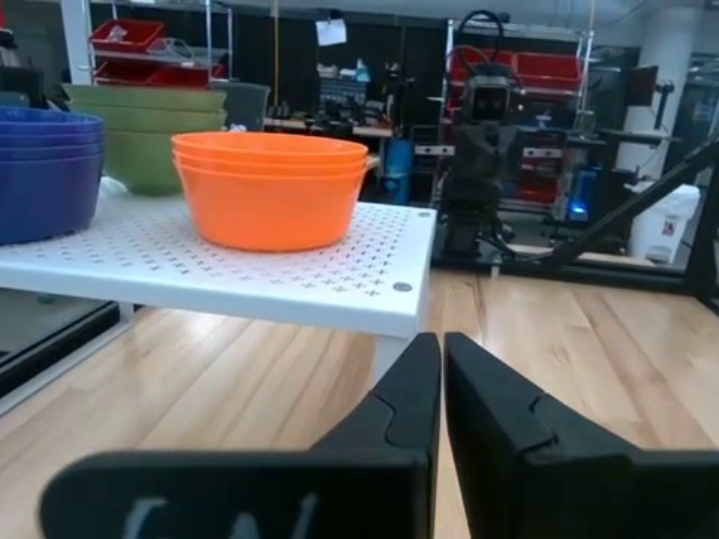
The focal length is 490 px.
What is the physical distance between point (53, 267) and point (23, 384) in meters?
0.226

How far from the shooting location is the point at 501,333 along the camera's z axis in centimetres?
55.7

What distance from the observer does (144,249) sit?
0.948 feet

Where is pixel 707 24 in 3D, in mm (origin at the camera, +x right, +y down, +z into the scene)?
(2709, -1909, 3543)

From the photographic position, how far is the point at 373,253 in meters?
0.308

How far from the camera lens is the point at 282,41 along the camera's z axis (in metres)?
4.621

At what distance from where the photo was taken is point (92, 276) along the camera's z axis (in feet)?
0.818

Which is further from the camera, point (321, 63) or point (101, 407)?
point (321, 63)

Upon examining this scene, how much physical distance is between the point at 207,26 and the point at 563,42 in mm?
3240

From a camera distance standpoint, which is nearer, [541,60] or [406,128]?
[541,60]

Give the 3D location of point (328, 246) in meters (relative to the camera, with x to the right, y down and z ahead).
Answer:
(-0.019, -0.015, 0.317)

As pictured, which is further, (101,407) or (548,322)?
(548,322)

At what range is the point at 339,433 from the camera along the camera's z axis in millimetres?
64

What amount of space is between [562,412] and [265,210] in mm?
234

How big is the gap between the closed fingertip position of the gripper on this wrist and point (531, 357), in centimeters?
43.5

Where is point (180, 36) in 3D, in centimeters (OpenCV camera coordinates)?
(-170.2, -223.1, 479.5)

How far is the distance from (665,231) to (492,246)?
2.649m

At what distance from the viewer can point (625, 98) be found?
3416 mm

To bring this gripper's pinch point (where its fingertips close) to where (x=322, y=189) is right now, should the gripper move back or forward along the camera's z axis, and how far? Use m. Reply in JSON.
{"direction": "forward", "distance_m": 0.177}

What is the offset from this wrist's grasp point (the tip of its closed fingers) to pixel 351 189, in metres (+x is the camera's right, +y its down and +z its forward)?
(-0.024, -0.070, 0.198)

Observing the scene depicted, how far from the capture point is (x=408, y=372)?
0.083m

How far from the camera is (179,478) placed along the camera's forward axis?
35 millimetres

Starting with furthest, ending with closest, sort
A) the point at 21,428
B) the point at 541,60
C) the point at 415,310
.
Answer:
1. the point at 541,60
2. the point at 21,428
3. the point at 415,310

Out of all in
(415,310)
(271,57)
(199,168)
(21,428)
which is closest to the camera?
(415,310)

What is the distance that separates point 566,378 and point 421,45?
4.291 metres

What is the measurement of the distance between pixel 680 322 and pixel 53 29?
17.345 ft

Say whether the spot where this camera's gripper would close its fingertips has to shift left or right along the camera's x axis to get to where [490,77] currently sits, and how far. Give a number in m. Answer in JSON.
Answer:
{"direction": "right", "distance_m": 0.140}
